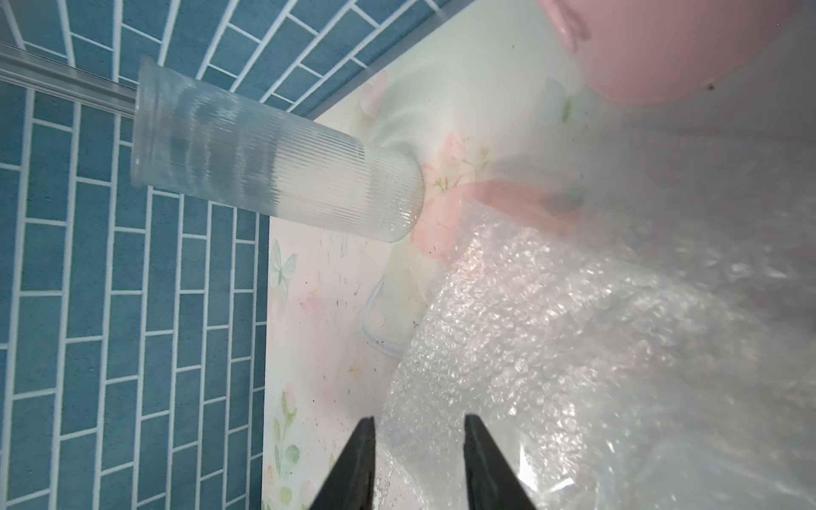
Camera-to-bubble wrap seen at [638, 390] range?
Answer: 161 millimetres
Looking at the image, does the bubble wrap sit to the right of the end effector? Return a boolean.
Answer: true
